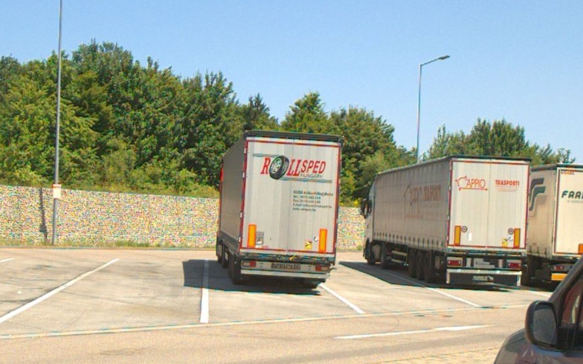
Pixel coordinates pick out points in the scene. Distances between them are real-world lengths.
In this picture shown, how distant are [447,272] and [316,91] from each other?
39189 mm

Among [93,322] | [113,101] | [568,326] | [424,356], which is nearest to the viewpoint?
[568,326]

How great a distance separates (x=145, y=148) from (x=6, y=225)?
39.4ft

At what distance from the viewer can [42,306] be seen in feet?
66.1

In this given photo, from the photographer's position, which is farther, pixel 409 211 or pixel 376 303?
pixel 409 211

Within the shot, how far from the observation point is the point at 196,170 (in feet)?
196

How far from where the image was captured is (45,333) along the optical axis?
16.1 metres

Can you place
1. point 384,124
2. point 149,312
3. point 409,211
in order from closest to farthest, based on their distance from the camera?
point 149,312
point 409,211
point 384,124

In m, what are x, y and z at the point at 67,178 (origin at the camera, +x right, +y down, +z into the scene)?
(-11.31, -0.19, 51.46)

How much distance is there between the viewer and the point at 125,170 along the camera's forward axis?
5487cm

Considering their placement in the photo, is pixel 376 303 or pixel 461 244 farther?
pixel 461 244

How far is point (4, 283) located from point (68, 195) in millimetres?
24179

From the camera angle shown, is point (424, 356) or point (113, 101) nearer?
point (424, 356)

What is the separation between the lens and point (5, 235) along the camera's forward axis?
4583 centimetres

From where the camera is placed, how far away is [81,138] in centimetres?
5258

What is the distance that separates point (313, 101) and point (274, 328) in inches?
2101

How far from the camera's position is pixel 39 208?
156ft

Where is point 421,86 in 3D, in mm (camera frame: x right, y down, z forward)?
(8685, -6143, 70337)

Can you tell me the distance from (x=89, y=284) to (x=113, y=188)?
26328mm

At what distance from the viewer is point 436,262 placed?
33.9 m

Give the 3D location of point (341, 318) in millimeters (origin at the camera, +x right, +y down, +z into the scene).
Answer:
(996, 2597, 20410)

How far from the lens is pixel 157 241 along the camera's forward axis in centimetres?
5280

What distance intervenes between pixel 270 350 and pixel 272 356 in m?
0.71
